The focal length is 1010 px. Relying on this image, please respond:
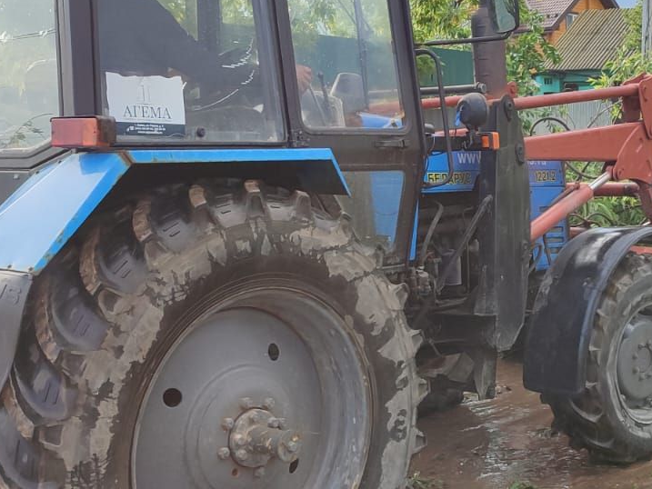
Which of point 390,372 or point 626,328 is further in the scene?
point 626,328

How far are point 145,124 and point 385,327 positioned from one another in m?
1.02

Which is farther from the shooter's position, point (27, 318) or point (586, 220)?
point (586, 220)

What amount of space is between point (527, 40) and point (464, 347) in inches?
305

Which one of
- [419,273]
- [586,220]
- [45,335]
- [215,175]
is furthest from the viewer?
[586,220]

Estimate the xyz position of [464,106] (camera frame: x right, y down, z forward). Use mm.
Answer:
(581, -581, 4226)

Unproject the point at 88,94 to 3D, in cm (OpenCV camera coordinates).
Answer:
(-70, -45, 317)

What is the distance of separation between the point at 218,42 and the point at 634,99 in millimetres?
3331

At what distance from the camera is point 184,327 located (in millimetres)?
3114

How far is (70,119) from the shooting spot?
3059 millimetres

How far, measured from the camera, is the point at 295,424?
3502mm

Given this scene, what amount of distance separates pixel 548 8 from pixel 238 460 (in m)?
35.8

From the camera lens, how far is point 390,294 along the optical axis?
350 cm

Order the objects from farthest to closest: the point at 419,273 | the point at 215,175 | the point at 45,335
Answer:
the point at 419,273 → the point at 215,175 → the point at 45,335

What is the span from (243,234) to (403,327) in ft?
2.44

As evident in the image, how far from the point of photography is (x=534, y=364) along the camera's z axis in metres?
4.99

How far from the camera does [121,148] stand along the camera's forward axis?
3162mm

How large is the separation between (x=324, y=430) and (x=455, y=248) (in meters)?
1.49

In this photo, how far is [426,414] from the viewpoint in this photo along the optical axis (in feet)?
20.3

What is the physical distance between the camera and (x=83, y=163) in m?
3.06

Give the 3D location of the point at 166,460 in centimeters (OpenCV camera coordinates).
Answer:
(-48, 67, 323)

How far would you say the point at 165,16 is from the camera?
11.1 ft

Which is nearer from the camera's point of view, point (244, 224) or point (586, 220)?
point (244, 224)
